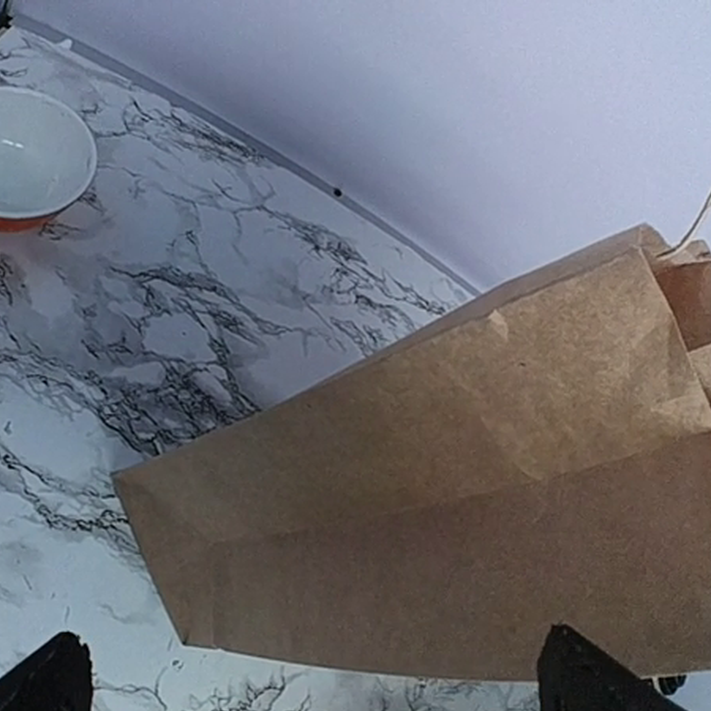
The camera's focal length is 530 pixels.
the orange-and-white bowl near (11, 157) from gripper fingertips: 38 cm
